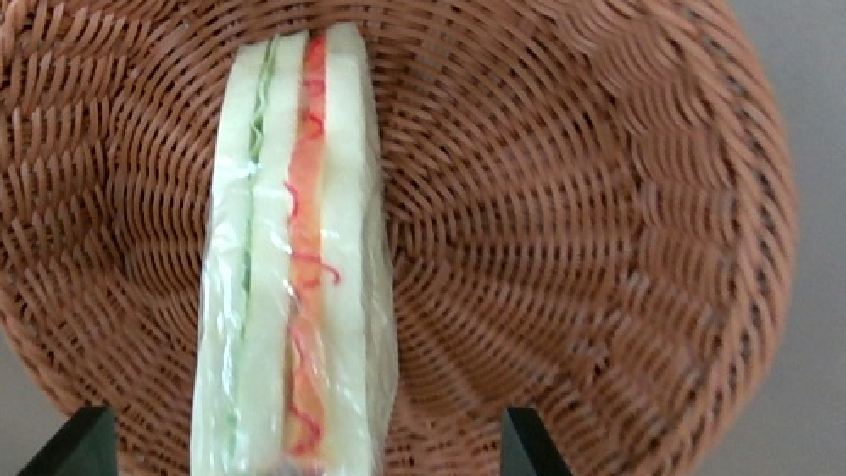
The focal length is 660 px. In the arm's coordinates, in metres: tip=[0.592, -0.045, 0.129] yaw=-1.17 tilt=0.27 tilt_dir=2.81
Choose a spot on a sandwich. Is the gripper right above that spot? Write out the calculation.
Sandwich: pixel (294, 300)
Where the gripper would land: (328, 376)
Gap right in the image ≈ -0.012 m
Gap up in the image ≈ 0.018 m
Image right, in the arm's axes = (cos(yaw), sin(yaw)) = (cos(-1.17), sin(-1.17)) = (0.390, -0.921)
Image up, in the arm's axes = (-sin(yaw), cos(yaw)) = (0.921, 0.390)
Move = gap right × image right + gap up × image up = -0.012 × (0.390, -0.921) + 0.018 × (0.921, 0.390) = (0.012, 0.018) m
Target = tip + move = (0.592, -0.045) + (0.012, 0.018) = (0.604, -0.027) m
Length of the move = √(0.012² + 0.018²) = 0.022 m
Lined up (within 0.02 m)? 0.022 ≥ 0.02, so no
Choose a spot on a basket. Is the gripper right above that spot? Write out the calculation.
Basket: pixel (594, 131)
Where the gripper would land: (328, 376)
Gap right in the image ≈ 0.078 m
Gap up in the image ≈ 0.047 m
Image right, in the arm's axes = (cos(yaw), sin(yaw)) = (cos(-1.17), sin(-1.17)) = (0.390, -0.921)
Image up, in the arm's axes = (-sin(yaw), cos(yaw)) = (0.921, 0.390)
Move = gap right × image right + gap up × image up = 0.078 × (0.390, -0.921) + 0.047 × (0.921, 0.390) = (0.074, -0.054) m
Target = tip + move = (0.592, -0.045) + (0.074, -0.054) = (0.666, -0.099) m
Length of the move = √(0.074² + (-0.054)²) = 0.092 m
Lined up (within 0.02 m)? 0.092 ≥ 0.02, so no
